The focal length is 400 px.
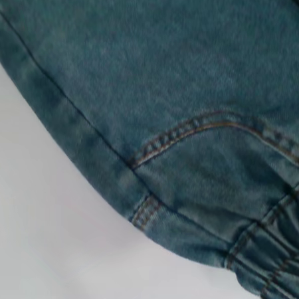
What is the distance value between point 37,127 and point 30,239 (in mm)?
81

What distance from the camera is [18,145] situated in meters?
0.304

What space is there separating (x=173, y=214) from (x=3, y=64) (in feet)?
0.594

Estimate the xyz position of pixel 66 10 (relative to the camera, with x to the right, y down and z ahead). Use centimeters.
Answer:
(-6.1, -10.2, 29.9)

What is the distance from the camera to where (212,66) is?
25.4 cm

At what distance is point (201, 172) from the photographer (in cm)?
24.9

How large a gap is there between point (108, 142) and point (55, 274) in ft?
0.325

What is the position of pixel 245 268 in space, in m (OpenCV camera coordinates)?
(0.055, 0.069, 0.232)

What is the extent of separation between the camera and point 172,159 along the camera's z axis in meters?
0.257

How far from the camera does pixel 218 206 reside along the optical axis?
0.794 feet

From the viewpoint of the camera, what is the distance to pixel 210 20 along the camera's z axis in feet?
0.847

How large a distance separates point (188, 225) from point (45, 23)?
183 mm

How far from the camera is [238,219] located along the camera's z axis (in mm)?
237

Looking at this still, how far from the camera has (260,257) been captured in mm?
229

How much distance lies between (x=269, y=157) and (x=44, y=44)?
18.4 centimetres

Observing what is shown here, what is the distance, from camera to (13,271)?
0.294 meters

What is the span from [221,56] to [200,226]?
0.107 m

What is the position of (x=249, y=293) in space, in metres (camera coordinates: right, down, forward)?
(0.058, 0.084, 0.233)
